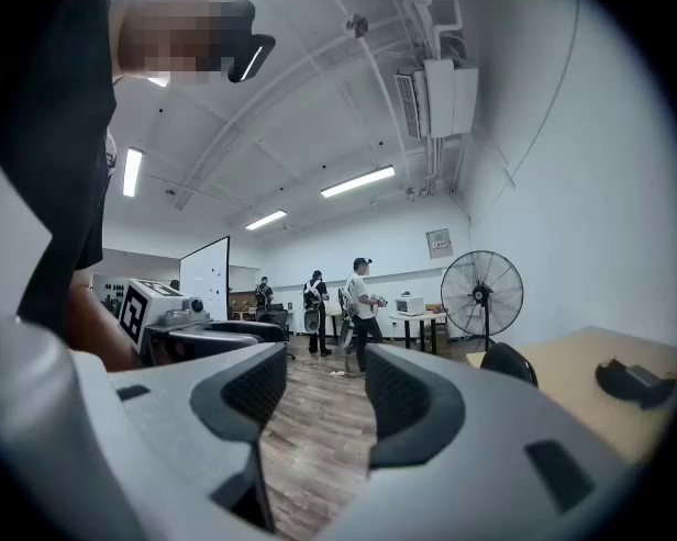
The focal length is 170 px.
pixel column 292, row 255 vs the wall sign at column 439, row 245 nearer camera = The wall sign at column 439, row 245.
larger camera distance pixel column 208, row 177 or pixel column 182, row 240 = Pixel column 182, row 240.
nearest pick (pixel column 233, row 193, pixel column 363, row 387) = Pixel column 363, row 387.
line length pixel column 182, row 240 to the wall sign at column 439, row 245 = 19.4 feet.
